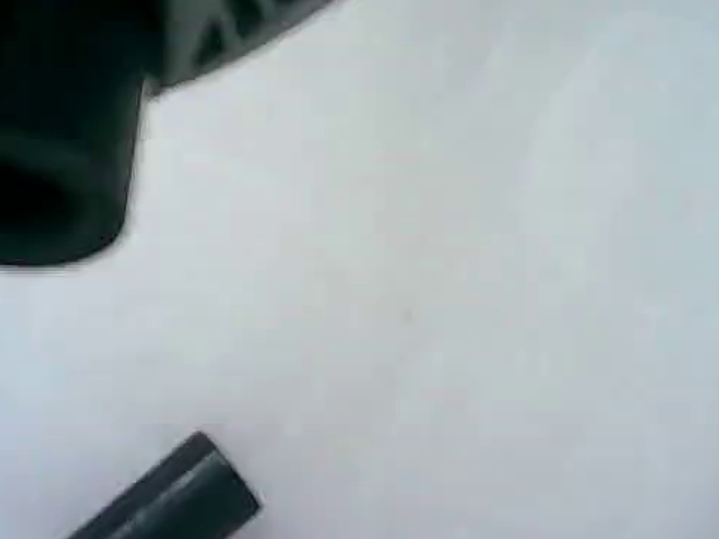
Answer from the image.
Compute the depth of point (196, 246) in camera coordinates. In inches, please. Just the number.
11
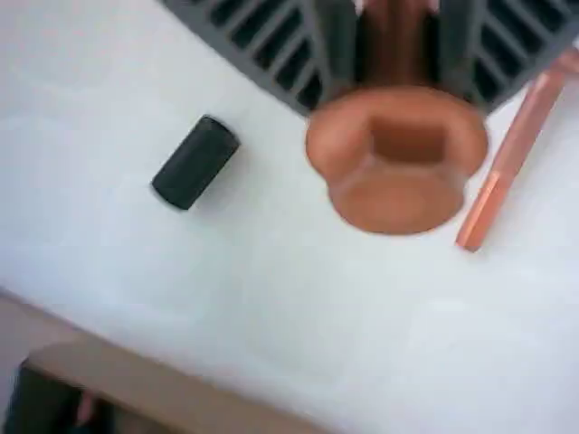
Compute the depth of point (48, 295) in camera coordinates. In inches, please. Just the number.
10
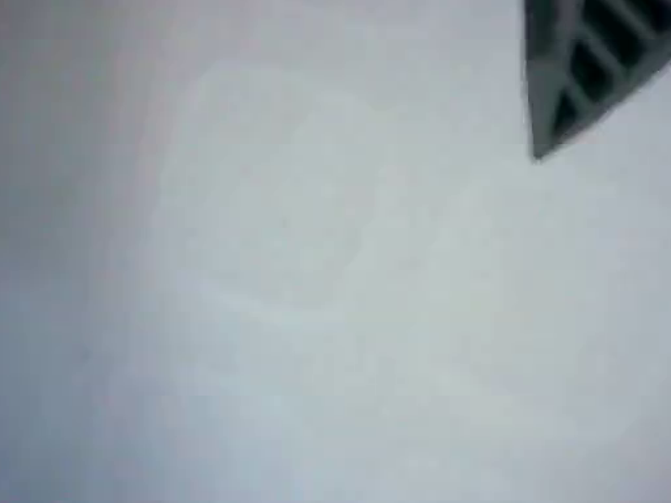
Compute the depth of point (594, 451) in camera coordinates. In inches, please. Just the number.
12
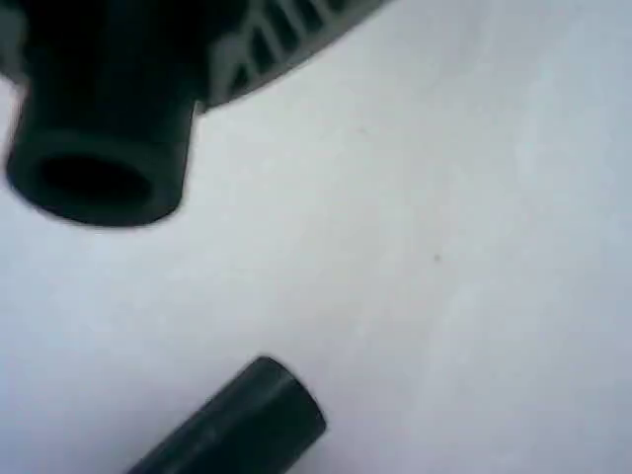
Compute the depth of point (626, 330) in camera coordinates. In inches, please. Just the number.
9
